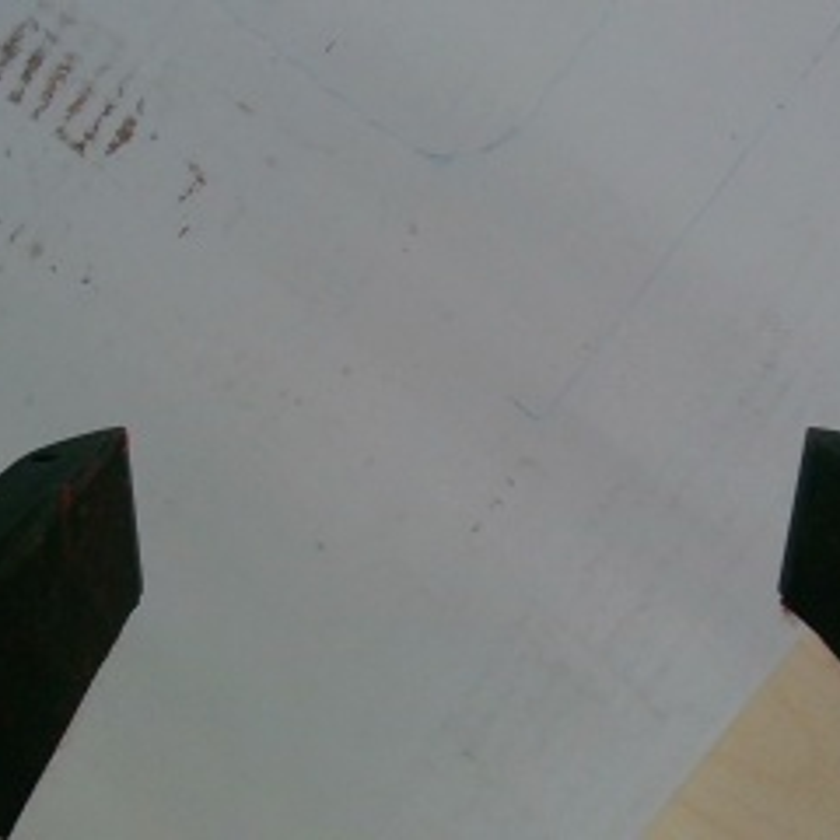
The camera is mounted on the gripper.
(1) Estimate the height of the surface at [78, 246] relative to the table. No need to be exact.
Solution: 0.00 meters.
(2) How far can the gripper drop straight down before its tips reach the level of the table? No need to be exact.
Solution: 0.17 meters.
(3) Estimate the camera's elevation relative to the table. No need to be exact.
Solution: 0.28 meters.
